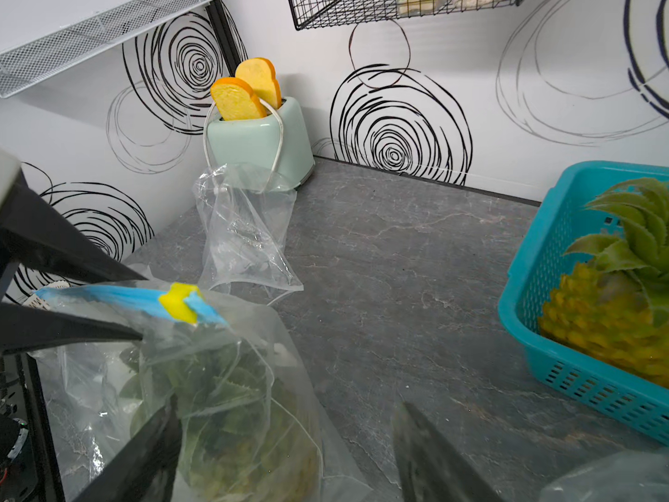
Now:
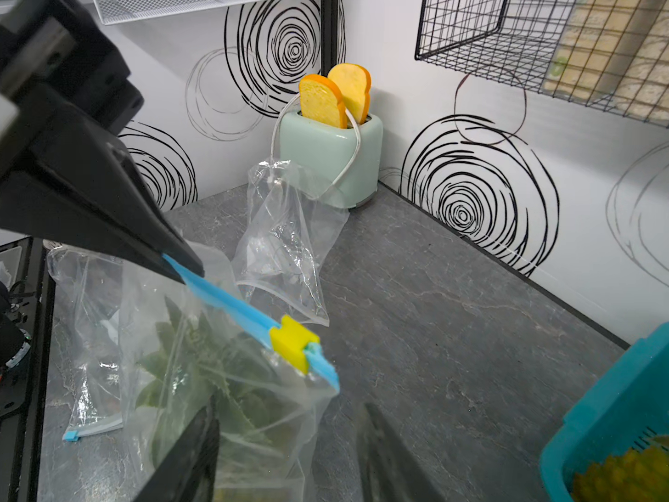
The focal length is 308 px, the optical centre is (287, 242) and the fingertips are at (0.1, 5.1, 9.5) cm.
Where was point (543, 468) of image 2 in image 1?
[505, 323]
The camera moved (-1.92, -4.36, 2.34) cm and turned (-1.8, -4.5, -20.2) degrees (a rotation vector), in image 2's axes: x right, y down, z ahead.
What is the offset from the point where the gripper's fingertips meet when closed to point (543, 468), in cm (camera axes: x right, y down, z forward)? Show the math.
Same point in image 1: (505, 323)
Lens distortion: small, but non-square pixels can throw off triangulation
Estimated depth ≈ 23.5 cm
Right of the camera ≈ 19.7 cm
Down from the camera ≈ 16.1 cm
From the fingertips = (right, down, depth) − fingertips = (19.7, 16.1, 23.5) − (0.1, 5.1, 9.5) = (19.6, 11.0, 14.0) cm
Between the fingers? no
